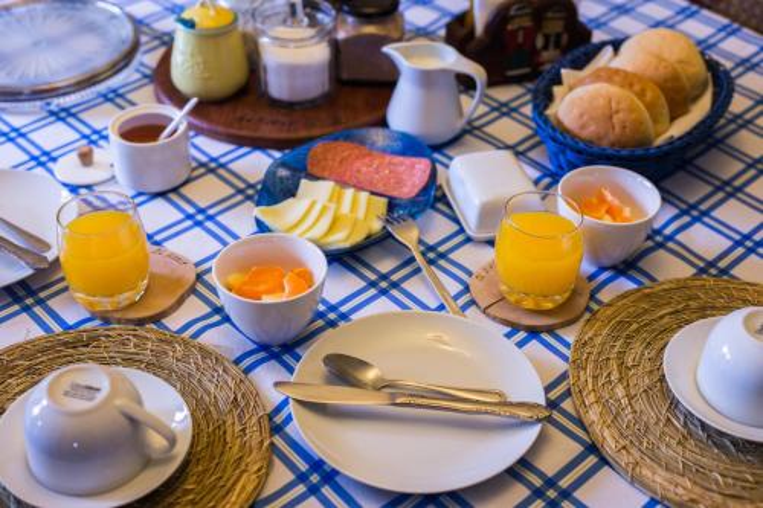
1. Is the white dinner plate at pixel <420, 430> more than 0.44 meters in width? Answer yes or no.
No
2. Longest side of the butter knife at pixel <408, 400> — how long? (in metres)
0.22
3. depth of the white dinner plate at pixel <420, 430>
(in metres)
1.09
